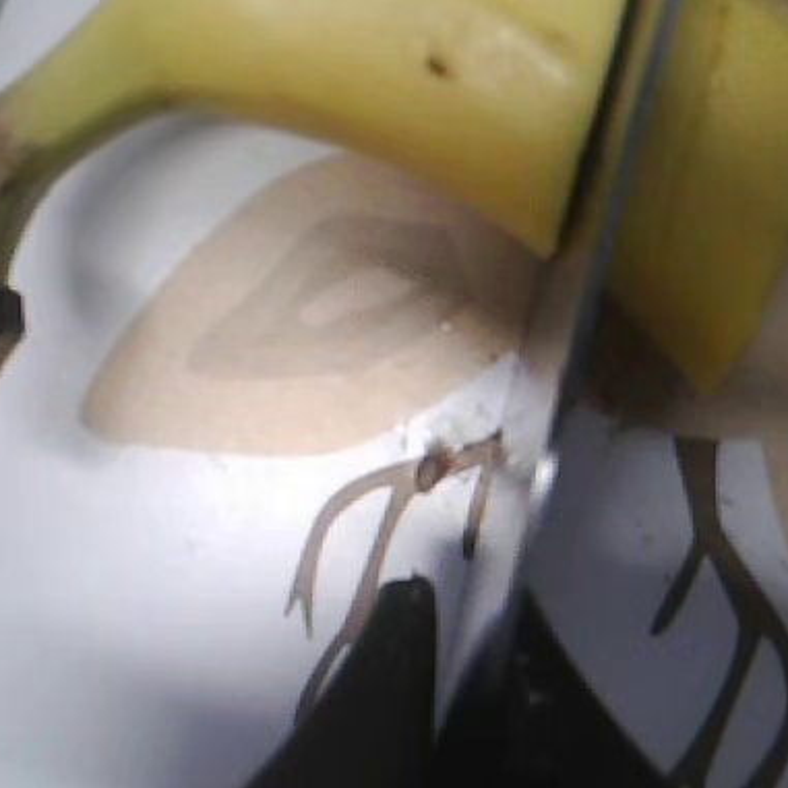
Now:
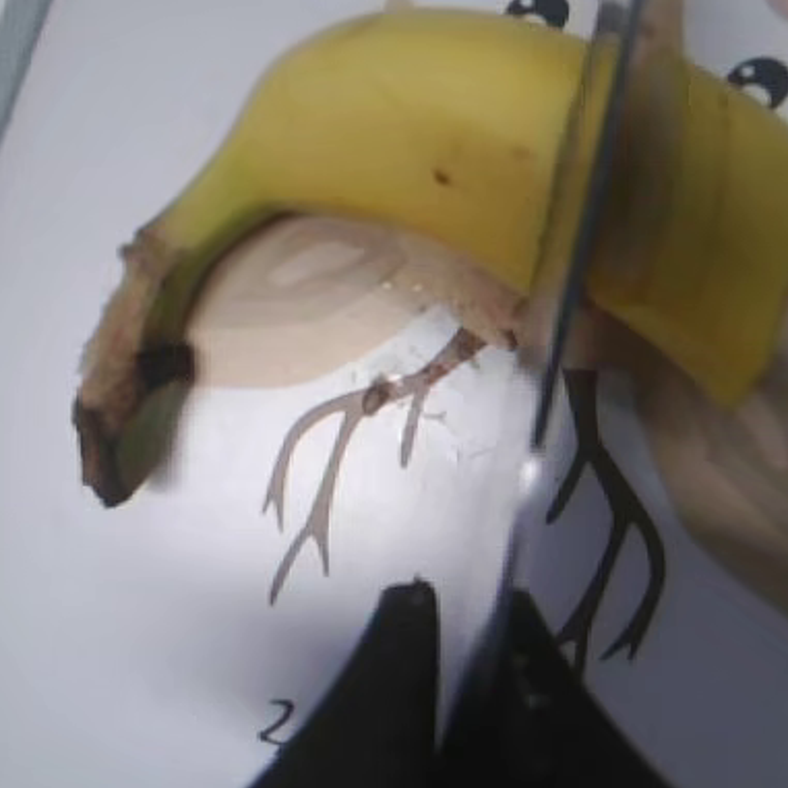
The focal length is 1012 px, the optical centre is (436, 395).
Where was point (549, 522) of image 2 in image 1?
[656, 632]
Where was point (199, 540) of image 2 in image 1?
[205, 648]
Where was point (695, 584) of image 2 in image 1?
out of view
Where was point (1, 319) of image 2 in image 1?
out of view
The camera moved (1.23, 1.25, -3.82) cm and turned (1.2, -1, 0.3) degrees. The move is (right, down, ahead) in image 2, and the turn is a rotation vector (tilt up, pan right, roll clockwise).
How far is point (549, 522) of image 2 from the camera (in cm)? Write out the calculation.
Same point in image 1: (656, 632)
Lens distortion: small
With the camera's turn undone = (656, 632) rotated by (-1.2, 1, -0.3) degrees = (677, 654)
Disparity in y = 654 - 522 = 132 px
Pixels from centre = 654 - 395 = 259 px
Depth = (focal length * move down - pixels from centre * move ahead) / disparity = (1012 * 1.25 - 259 * (-3.82)) / 132 = (1265 - (-989.38)) / 132 = 2254.38 / 132 = 17.1 cm
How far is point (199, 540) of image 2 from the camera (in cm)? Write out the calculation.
Same point in image 1: (205, 648)
Lens distortion: small
With the camera's turn undone = (205, 648) rotated by (-1.2, 1, -0.3) degrees = (224, 671)
Disparity in y = 671 - 540 = 131 px
Pixels from centre = 671 - 395 = 276 px
Depth = (focal length * move down - pixels from centre * move ahead) / disparity = (1012 * 1.25 - 276 * (-3.82)) / 131 = (1265 - (-1054.32)) / 131 = 2319.32 / 131 = 17.7 cm
